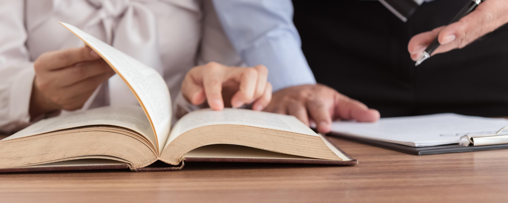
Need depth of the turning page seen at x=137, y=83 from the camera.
Approx. 35.4 centimetres.

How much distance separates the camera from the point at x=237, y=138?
Approx. 35.7 centimetres.

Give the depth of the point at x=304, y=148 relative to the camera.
Approx. 36.3 centimetres.

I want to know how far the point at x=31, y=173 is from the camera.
Approx. 35.0 centimetres.

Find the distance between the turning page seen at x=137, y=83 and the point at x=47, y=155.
Approx. 10.4 centimetres.

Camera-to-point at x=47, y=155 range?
Approx. 34.7 centimetres.

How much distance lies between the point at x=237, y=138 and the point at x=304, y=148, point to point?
Approx. 6.5 centimetres.

